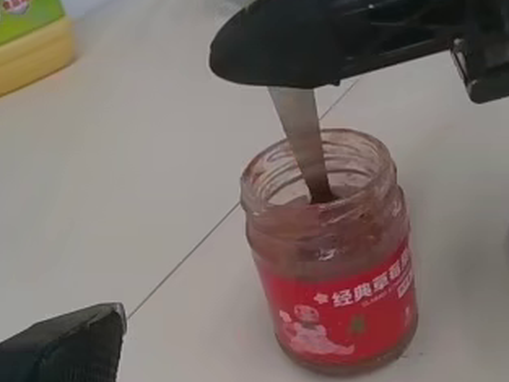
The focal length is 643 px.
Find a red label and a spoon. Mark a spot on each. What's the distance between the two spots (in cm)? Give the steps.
Red label: at (331, 278), depth ≈ 21.0 cm
Spoon: at (302, 139), depth ≈ 20.8 cm
Offset across the image ≈ 4.6 cm
Depth offset = 21.0 − 20.8 = 0.2 cm
Total distance = √(offset across the image² + depth offset²) = √(4.6² + 0.2²) = 4.6 cm
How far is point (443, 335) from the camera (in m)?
0.253
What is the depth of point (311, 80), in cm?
18.2
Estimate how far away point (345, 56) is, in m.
0.176
